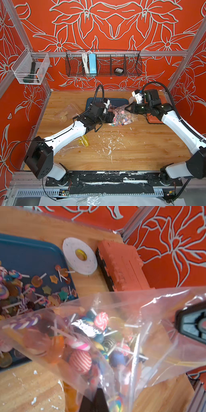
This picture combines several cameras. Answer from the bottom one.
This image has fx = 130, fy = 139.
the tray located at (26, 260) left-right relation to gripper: Left
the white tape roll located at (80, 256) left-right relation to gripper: Left
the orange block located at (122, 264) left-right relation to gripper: Right
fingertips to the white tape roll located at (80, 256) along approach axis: 40.7cm
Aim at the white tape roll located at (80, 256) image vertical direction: Up
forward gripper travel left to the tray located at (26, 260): 28.1cm
